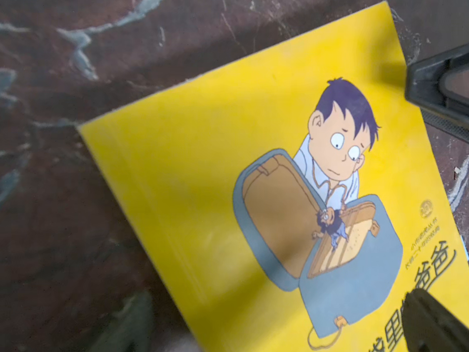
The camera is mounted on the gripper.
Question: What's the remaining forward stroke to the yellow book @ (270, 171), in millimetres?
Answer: 31 millimetres

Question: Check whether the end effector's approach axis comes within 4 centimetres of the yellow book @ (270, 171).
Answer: yep

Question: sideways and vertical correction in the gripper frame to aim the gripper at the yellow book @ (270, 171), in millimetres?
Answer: left by 2 millimetres, up by 29 millimetres

